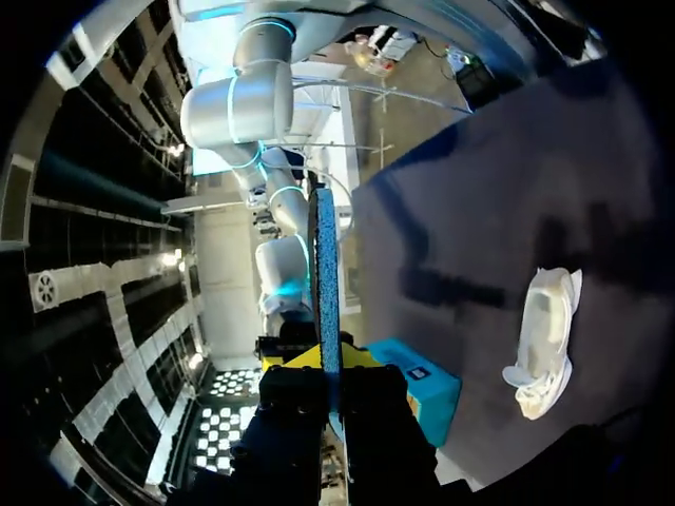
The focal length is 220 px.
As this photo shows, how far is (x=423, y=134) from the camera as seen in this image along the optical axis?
147.9cm

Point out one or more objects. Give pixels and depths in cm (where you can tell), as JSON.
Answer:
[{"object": "insole", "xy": [328, 274], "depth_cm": 7.8}, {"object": "shoe", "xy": [543, 342]}]

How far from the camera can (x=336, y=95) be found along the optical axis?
8.659ft

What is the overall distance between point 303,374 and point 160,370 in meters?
7.529

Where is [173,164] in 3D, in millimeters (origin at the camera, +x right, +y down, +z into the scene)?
(-5683, -3268, 5773)

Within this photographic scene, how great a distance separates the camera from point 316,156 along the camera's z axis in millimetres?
3825

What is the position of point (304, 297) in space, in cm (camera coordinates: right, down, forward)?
(-6.5, 8.2, 45.3)

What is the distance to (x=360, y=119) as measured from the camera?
2453 millimetres

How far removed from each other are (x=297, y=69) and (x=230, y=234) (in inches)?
241.28

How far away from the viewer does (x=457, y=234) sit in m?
0.472

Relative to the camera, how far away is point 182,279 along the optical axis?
6.807 meters

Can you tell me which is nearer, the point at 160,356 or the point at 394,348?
the point at 394,348

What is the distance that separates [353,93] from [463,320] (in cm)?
317.3

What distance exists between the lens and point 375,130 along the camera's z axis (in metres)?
2.143

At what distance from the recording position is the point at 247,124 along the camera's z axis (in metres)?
0.267

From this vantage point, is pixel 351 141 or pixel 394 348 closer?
pixel 394 348

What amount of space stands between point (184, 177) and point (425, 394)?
29.065ft

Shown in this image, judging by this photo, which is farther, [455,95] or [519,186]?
[455,95]
